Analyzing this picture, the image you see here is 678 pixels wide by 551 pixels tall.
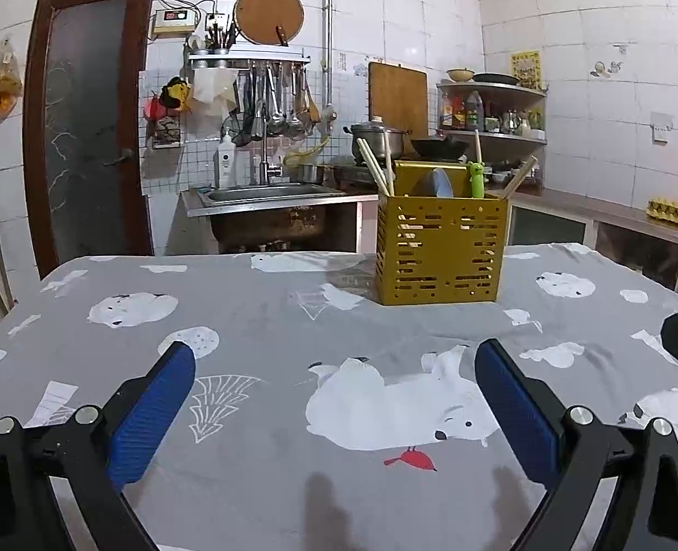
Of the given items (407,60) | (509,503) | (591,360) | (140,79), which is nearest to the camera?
(509,503)

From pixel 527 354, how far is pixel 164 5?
1.829 m

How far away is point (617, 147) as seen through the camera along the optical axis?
136.9 centimetres

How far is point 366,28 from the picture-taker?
156.3 centimetres

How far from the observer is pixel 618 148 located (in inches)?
53.79

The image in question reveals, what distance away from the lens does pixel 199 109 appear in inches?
48.57

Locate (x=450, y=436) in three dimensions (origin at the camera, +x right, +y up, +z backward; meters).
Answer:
(0.076, -0.110, -0.205)

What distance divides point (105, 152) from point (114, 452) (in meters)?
1.652

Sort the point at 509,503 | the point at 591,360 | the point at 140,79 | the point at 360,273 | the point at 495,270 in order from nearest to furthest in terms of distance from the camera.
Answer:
the point at 509,503 → the point at 591,360 → the point at 495,270 → the point at 360,273 → the point at 140,79

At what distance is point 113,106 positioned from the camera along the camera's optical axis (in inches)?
45.54

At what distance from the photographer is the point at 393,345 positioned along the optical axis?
31.5 centimetres

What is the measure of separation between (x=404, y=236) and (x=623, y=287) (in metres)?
0.393

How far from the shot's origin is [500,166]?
80.89 inches

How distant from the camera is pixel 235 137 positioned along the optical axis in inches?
56.02

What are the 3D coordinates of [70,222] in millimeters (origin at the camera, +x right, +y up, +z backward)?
(-1275, 225, -1237)

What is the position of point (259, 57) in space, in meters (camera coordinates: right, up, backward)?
(-0.365, 0.997, -1.308)

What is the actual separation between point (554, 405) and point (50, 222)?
1.822 meters

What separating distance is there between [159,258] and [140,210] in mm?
1093

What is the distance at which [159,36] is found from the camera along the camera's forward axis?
1.118 metres

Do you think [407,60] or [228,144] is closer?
[228,144]

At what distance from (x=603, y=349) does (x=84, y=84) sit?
1889mm

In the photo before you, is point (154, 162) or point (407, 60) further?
point (407, 60)

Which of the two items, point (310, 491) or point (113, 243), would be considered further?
point (113, 243)
